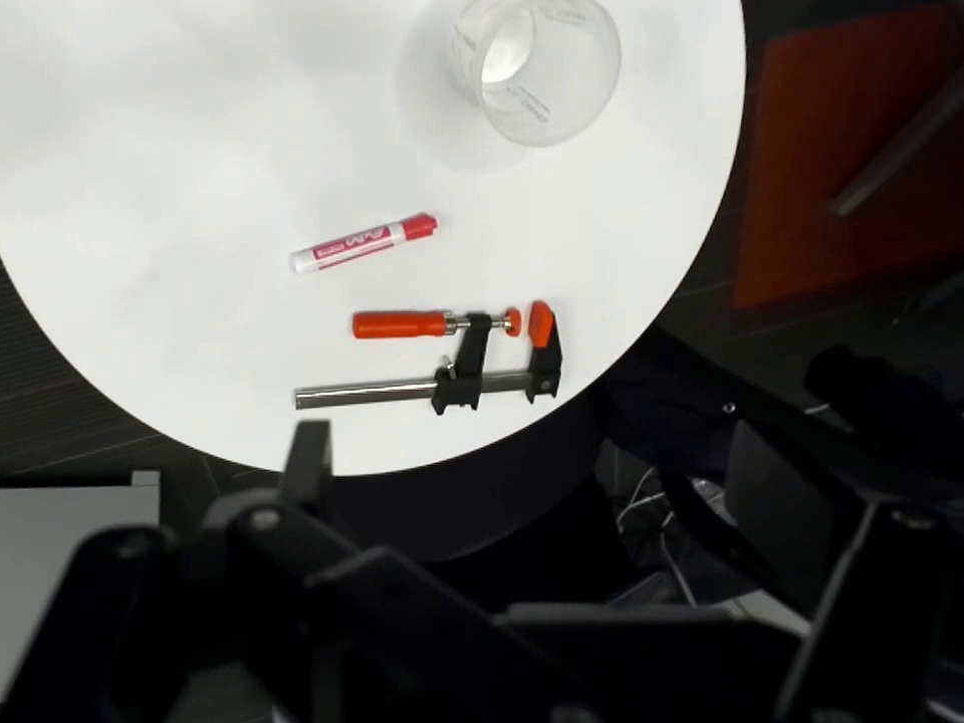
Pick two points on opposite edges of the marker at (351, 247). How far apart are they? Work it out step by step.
Real span ≈ 12.5 cm
Edges: (292, 265), (436, 222)
Span in the image = sqrt((436 - 292)^2 + (265 - 222)^2) = 150 px
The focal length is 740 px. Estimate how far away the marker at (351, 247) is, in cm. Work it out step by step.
Depth = focal length * real span / span in the image = 740 * 12.5 / 150 = 61.7 cm
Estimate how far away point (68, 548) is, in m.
1.308
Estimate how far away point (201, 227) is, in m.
0.576
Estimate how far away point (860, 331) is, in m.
1.938
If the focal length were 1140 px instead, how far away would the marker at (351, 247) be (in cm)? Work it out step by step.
Depth = focal length * real span / span in the image = 1140 * 12.5 / 150 = 95.0 cm
